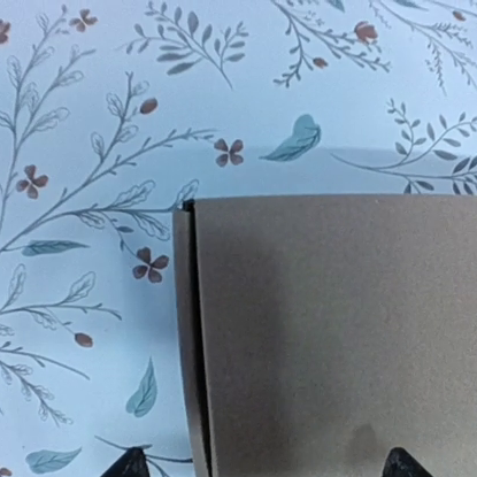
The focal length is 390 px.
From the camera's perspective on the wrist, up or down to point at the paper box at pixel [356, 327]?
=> up
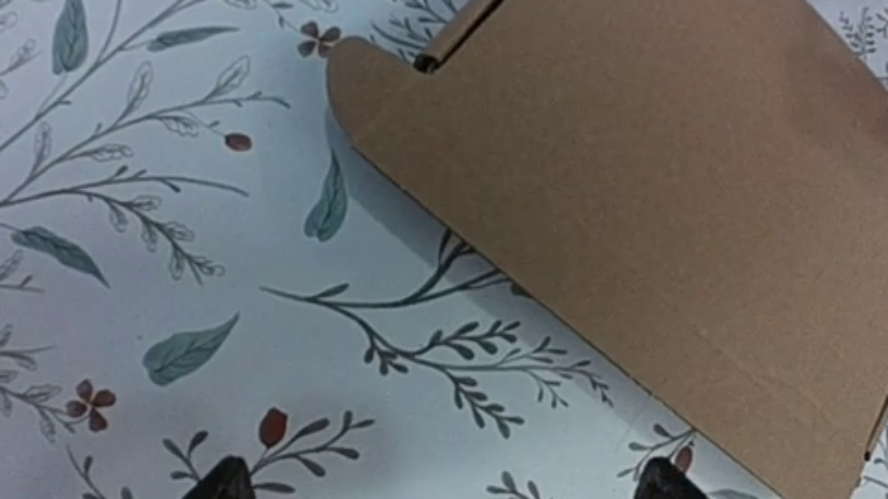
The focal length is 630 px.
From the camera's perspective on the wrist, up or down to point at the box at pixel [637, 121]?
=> up
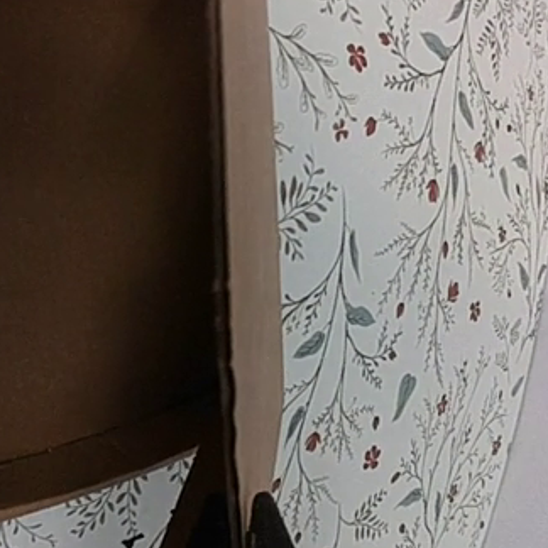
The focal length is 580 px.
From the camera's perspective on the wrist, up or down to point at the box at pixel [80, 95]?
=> up
